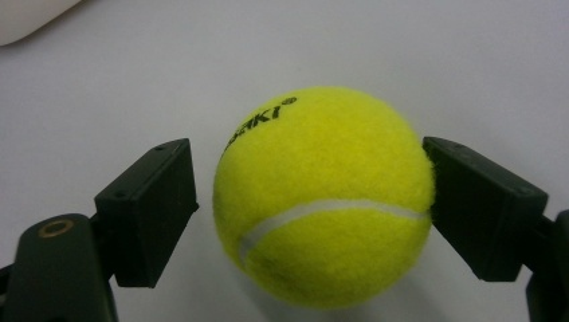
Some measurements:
Okay, how far behind the spot at pixel (482,273) does the spot at pixel (70,126) sit?
Approximately 6.9 cm.

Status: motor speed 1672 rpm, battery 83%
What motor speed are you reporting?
1672 rpm

Is the fuzzy yellow tennis ball at (325,201) or the spot at pixel (82,195) the nearer one?
Pretty sure it's the fuzzy yellow tennis ball at (325,201).

From the camera, how far is the spot at pixel (142,158)?
8.5 cm or so.

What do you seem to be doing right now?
I seem to be grasping or releasing a tennis ball.

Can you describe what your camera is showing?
A fuzzy yellow-green ball with a curved white seam and dark lettering sits between two black gripper fingers, above a plain pale surface.

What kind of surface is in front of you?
It's a plain, smooth, whitish-grey surface.

